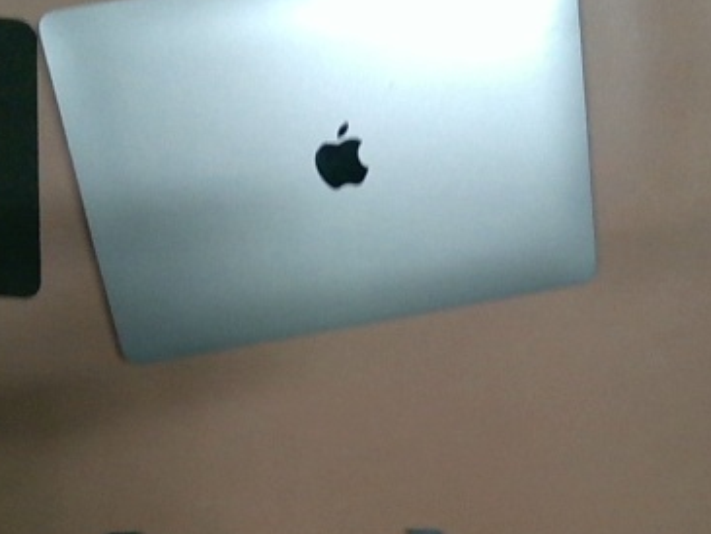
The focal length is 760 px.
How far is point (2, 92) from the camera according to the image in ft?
1.378

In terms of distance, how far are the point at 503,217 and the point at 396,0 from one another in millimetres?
145

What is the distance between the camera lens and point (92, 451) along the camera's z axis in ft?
1.572

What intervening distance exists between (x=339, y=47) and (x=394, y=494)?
29.4 centimetres

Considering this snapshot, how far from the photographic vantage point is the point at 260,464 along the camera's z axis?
49.7cm

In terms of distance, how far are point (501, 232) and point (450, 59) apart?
0.110 meters

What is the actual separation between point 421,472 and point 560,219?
0.630 feet

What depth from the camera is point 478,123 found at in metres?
0.458

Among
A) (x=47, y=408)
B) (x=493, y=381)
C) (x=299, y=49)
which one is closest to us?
(x=299, y=49)

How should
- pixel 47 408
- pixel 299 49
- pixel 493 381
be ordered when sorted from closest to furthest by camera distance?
pixel 299 49 → pixel 47 408 → pixel 493 381

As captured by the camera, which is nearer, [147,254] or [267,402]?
[147,254]

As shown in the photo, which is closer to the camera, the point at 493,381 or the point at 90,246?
the point at 90,246

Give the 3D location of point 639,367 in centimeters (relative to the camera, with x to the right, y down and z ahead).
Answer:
(19.2, 6.8, 51.6)

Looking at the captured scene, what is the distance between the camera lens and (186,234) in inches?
17.73

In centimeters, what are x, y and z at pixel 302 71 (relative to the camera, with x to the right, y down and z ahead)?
(-3.1, -11.3, 43.7)

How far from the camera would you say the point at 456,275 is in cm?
48.0

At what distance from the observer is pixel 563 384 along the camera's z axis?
0.511 m

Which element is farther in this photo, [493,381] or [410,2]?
[493,381]

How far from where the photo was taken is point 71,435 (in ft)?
1.557

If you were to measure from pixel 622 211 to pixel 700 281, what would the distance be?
0.076 m

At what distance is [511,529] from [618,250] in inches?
8.20

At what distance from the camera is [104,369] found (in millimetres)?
467

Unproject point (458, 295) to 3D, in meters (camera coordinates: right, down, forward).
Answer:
(0.065, 0.018, 0.484)
